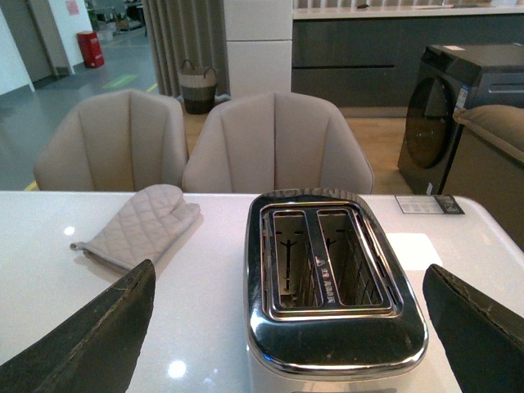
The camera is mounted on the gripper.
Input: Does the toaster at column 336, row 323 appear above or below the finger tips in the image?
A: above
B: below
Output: B: below
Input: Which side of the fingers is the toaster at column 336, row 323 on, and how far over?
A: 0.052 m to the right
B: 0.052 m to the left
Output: A: 0.052 m to the right
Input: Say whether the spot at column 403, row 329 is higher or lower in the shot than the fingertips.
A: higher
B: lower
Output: B: lower
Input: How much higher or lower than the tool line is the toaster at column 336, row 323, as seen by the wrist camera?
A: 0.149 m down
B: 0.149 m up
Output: A: 0.149 m down
